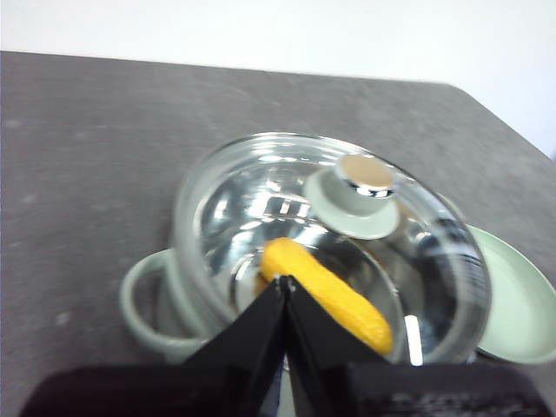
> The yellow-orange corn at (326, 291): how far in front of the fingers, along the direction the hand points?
Ignoring sideways offset, the yellow-orange corn at (326, 291) is ahead of the fingertips along the gripper's axis by 162mm.
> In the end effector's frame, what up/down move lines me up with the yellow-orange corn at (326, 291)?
The gripper's vertical error to the yellow-orange corn at (326, 291), expressed in its own frame, is 103mm down.
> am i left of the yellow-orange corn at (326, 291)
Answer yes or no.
yes
